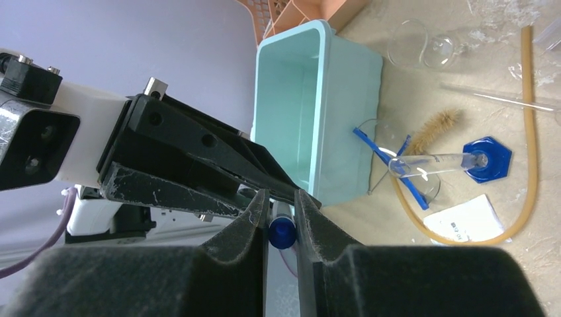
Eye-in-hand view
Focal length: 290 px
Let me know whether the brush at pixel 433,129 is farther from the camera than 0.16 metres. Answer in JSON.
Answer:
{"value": true}
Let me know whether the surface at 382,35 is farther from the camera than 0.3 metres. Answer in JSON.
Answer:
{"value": true}
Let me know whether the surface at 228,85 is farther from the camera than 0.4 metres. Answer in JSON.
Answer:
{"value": true}
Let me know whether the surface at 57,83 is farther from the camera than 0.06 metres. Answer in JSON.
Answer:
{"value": true}
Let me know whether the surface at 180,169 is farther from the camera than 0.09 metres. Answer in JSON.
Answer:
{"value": true}
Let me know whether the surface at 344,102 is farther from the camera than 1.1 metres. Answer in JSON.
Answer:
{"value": false}
